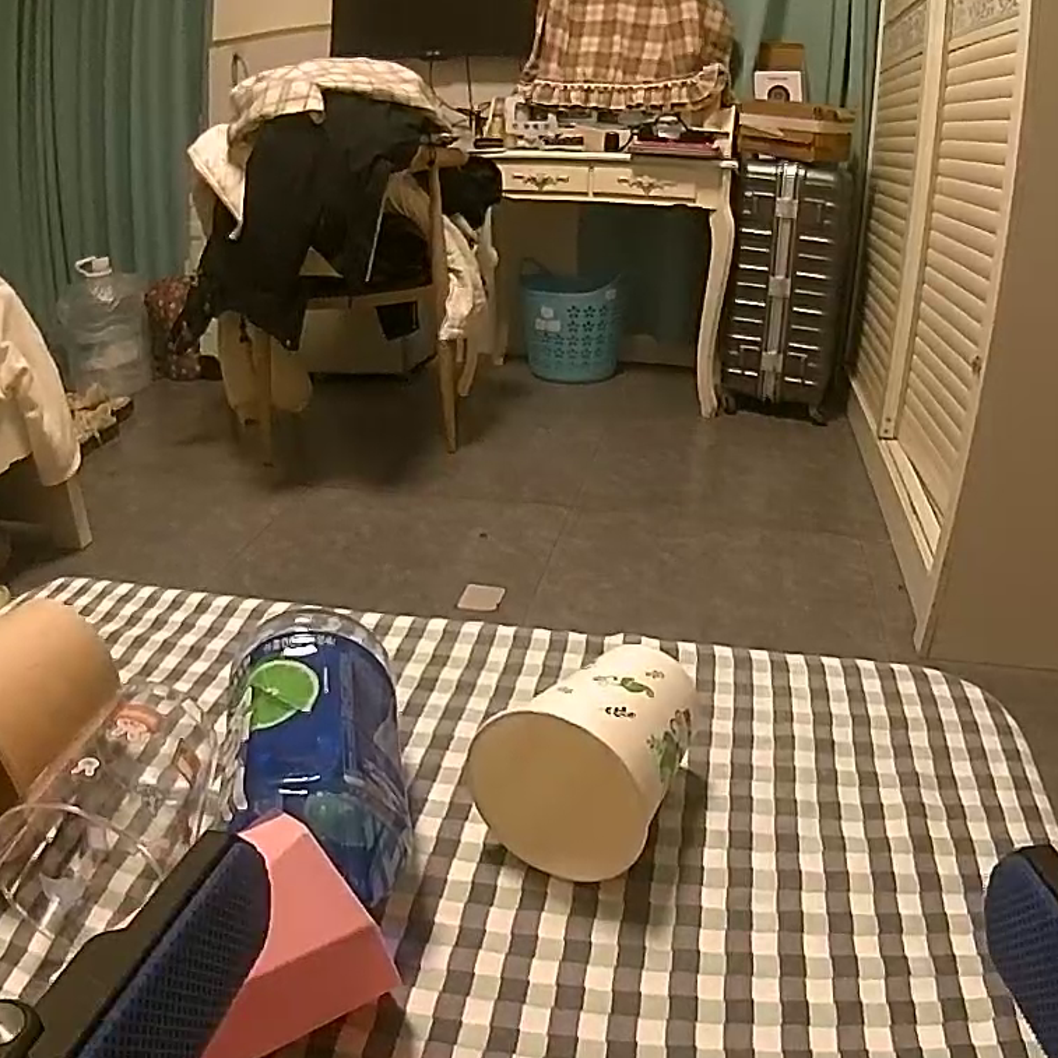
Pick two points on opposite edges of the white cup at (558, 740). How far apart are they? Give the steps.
True size ~ 6.4 cm
Opposite edges: (498, 713), (665, 789)
Size in pixels = sqrt((665 - 498)**2 + (789 - 713)**2) = 183 px
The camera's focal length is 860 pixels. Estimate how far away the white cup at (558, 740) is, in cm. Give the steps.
Depth = focal length * true size / size in pixels = 860 * 6.4 / 183 = 30.1 cm
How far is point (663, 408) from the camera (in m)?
2.43
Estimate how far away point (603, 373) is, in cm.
261.4
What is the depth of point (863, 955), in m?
0.29
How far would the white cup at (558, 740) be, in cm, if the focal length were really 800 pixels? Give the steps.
Depth = focal length * true size / size in pixels = 800 * 6.4 / 183 = 28.0 cm
